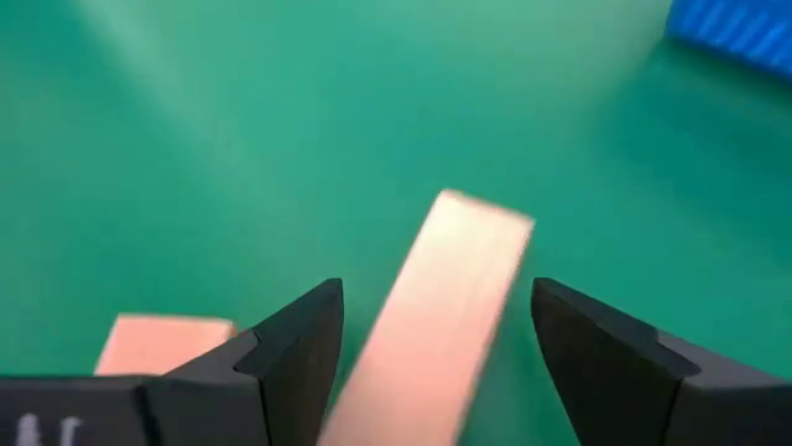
1. How far vertically does the tan bar block at (x=433, y=311) sit from the gripper's forward line, in the gripper's own frame in centimetres? Reply in plain English.
According to the wrist camera, the tan bar block at (x=433, y=311) sits relative to the claw's center line at 0.6 cm down.
2. Distance of the tan bar block at (x=433, y=311) from the lens in centimetres? Reply in plain English.
The range from the camera to the tan bar block at (x=433, y=311) is 11.0 cm.
